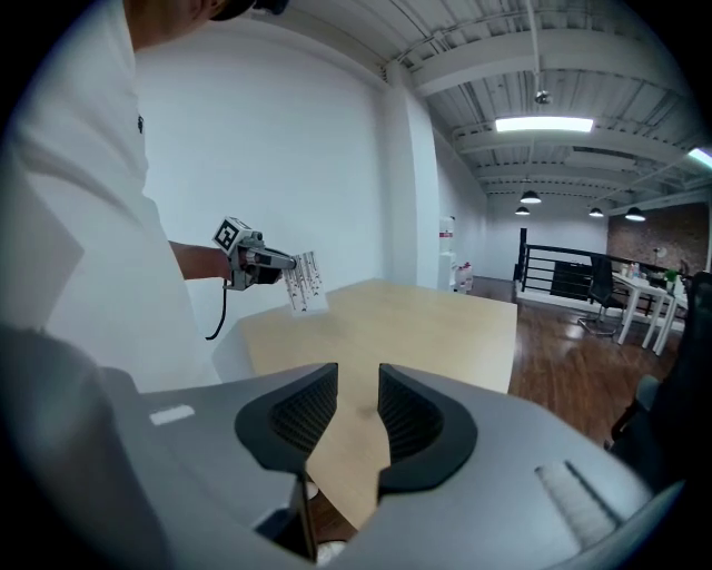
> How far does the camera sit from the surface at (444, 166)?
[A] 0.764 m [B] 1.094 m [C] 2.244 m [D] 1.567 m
[C] 2.244 m
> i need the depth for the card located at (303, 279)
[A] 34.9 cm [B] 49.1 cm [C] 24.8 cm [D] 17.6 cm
[A] 34.9 cm
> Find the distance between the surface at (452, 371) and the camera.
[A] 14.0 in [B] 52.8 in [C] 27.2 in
[A] 14.0 in
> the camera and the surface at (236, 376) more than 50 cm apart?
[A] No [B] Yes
[B] Yes
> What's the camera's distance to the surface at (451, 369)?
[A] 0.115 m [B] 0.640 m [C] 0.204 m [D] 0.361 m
[D] 0.361 m
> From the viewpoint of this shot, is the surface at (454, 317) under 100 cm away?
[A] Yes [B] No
[A] Yes
